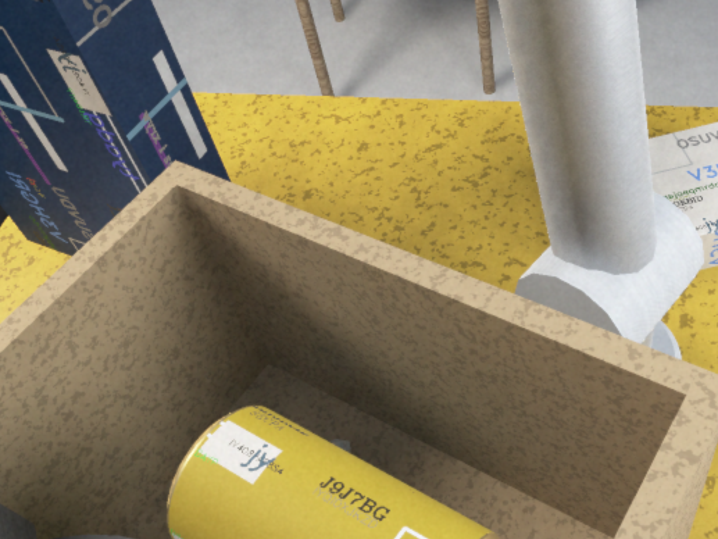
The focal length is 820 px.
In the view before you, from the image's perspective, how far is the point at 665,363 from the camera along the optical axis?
0.31 m

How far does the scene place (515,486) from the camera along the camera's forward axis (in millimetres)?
460

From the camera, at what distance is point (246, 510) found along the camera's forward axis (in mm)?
304

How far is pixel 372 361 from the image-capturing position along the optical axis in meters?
0.45

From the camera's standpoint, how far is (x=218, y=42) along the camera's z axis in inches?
89.77

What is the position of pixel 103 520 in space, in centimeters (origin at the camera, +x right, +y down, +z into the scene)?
(-14.6, 14.4, 47.5)

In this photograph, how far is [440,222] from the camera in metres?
0.62

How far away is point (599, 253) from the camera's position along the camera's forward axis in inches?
14.78

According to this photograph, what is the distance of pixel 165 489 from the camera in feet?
1.67

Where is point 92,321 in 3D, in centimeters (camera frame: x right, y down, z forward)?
(-13.2, 2.6, 41.9)

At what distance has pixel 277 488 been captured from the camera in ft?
1.00

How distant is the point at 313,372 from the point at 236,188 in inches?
5.80

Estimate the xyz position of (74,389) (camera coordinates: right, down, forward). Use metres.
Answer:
(-0.143, 0.061, 0.424)
